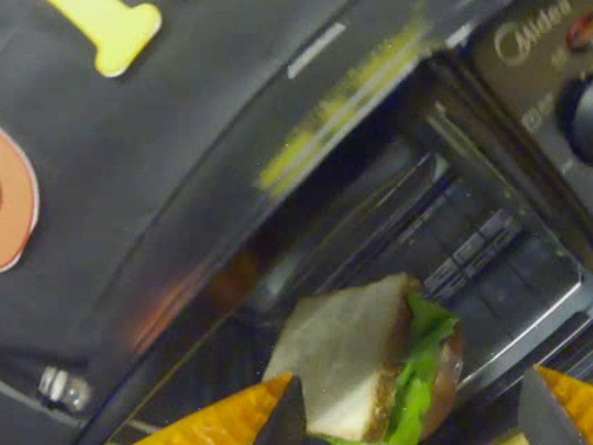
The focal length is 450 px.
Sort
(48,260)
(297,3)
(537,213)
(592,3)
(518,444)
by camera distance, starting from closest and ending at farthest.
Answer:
(592,3) → (537,213) → (518,444) → (297,3) → (48,260)

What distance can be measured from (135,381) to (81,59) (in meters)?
0.527

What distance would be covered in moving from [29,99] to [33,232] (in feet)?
0.735

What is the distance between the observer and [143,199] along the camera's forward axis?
57.9cm

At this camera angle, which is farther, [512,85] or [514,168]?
[514,168]

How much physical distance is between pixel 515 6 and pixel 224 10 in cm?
47.1

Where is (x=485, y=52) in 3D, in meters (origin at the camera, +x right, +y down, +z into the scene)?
(0.050, -0.053, 0.105)

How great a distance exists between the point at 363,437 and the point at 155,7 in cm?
56.2

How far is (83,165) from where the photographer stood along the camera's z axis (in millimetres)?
562

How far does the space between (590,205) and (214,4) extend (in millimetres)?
502

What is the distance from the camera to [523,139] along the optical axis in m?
0.122

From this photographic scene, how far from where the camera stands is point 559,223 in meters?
0.150

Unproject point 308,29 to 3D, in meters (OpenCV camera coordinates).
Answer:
(0.004, -0.261, 0.489)

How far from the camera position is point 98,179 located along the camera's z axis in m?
0.569

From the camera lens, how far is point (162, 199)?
580mm

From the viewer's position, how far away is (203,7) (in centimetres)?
48.4

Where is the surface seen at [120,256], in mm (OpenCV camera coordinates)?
(-264, 57, 621)

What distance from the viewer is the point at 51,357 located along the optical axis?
70.4 centimetres

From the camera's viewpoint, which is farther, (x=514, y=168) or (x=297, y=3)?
(x=297, y=3)

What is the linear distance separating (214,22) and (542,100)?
1.571 feet

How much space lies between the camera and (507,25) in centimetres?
10.2

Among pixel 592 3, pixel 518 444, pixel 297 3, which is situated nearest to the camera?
pixel 592 3

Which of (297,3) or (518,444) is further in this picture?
(297,3)
